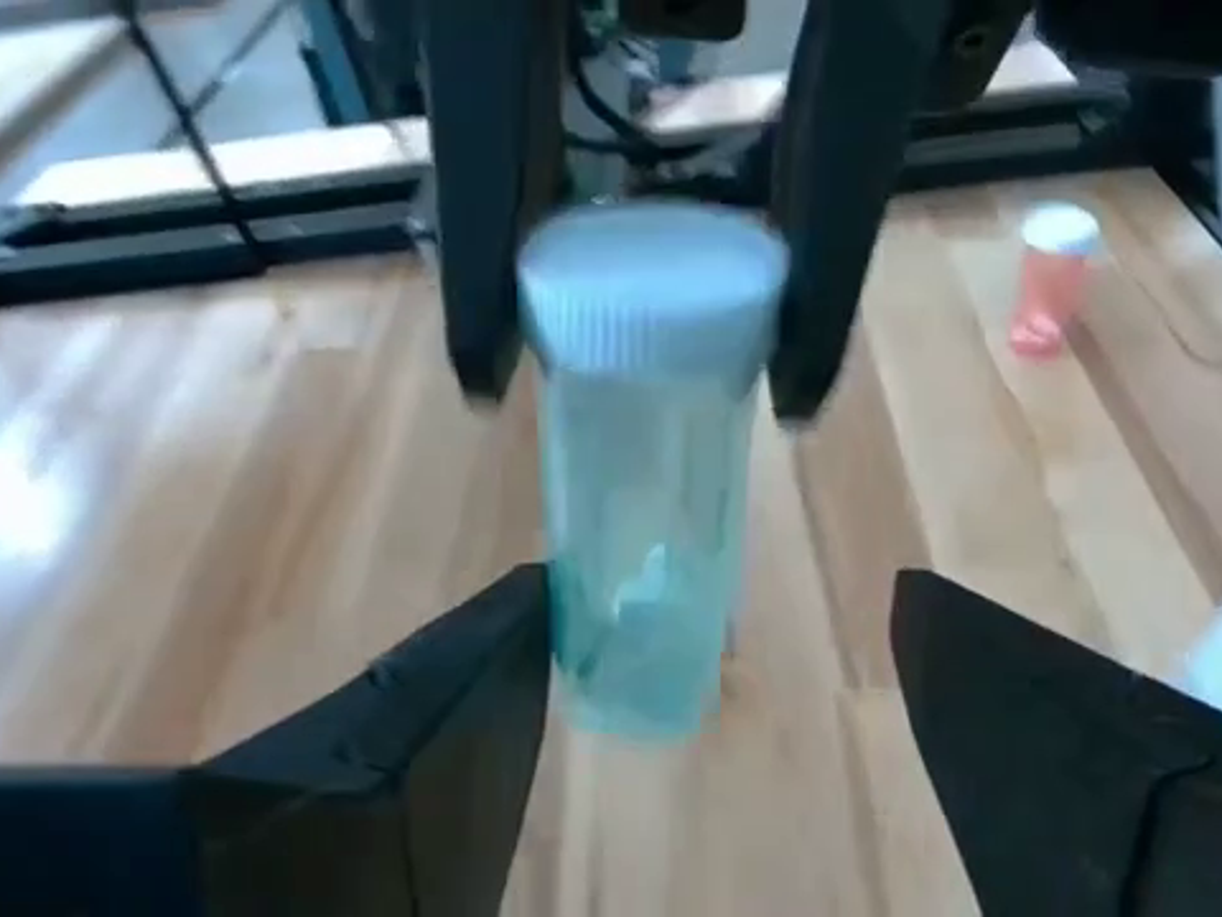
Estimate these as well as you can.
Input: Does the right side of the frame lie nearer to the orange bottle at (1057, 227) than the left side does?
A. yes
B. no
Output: A
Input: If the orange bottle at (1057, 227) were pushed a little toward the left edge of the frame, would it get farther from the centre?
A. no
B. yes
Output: A
